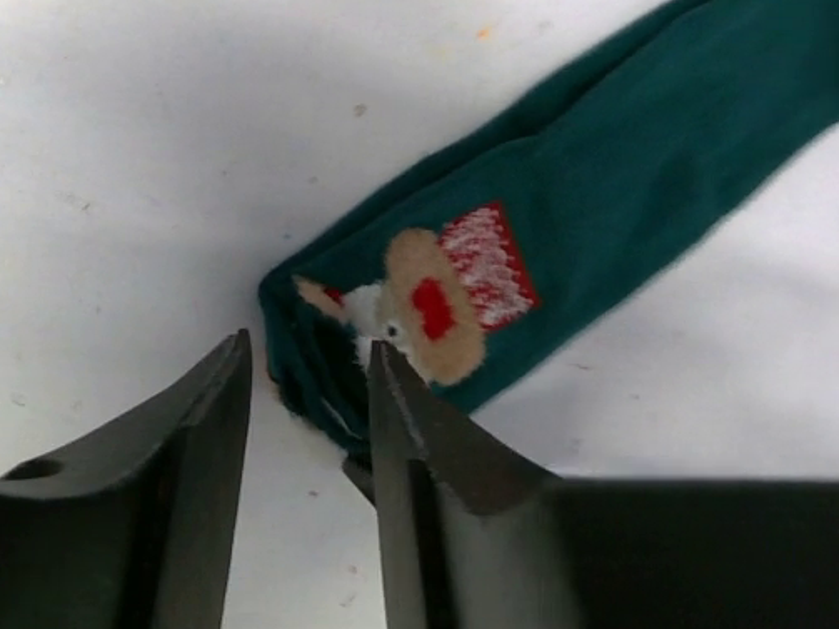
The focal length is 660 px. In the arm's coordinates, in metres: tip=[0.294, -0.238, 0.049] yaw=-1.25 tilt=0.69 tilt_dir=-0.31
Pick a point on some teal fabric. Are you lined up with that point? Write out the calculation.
Teal fabric: pixel (648, 137)
Going straight down, the gripper lands at: (258, 297)
Error right in the picture ≈ 0.131 m
Error up in the picture ≈ 0.038 m
Picture right, in the arm's axes = (cos(yaw), sin(yaw)) = (cos(-1.25), sin(-1.25)) = (0.315, -0.949)
Picture up, in the arm's axes = (-sin(yaw), cos(yaw)) = (0.949, 0.315)
Move = error right · picture right + error up · picture up = 0.131 · (0.315, -0.949) + 0.038 · (0.949, 0.315) = (0.077, -0.112) m
New position = tip + move = (0.294, -0.238) + (0.077, -0.112) = (0.371, -0.350) m
Length of the move = √(0.077² + (-0.112)²) = 0.136 m
Lined up (within 0.02 m)? 0.136 ≥ 0.02, so no
